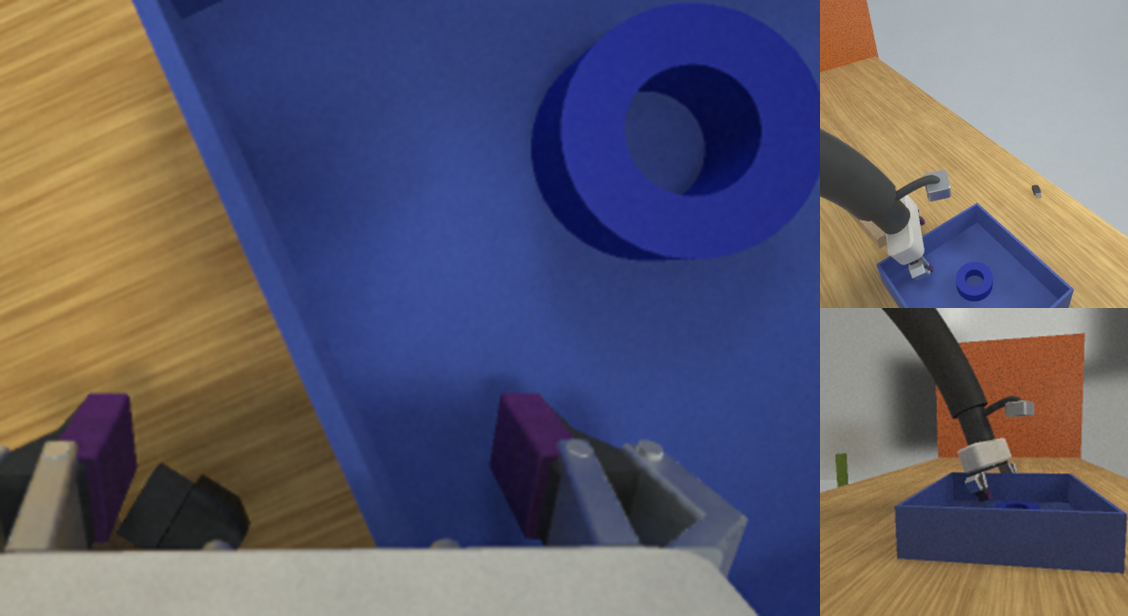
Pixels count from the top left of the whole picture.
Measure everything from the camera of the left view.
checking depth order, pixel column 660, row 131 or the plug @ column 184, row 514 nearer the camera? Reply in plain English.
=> In this photo, of pixel column 660, row 131 and the plug @ column 184, row 514, the one closer to the camera is the plug @ column 184, row 514.
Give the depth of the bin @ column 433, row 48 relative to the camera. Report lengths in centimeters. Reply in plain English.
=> The bin @ column 433, row 48 sits 14.5 cm from the camera.
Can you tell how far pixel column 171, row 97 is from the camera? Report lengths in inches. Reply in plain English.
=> Pixel column 171, row 97 lies at roughly 5.4 in from the camera.
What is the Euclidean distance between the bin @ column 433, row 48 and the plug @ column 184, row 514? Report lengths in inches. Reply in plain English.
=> The distance of the bin @ column 433, row 48 from the plug @ column 184, row 514 is about 5.6 in.
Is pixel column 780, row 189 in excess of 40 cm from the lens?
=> Nope.
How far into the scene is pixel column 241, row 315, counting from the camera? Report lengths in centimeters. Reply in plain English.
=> The distance from the camera to pixel column 241, row 315 is 14.4 cm.
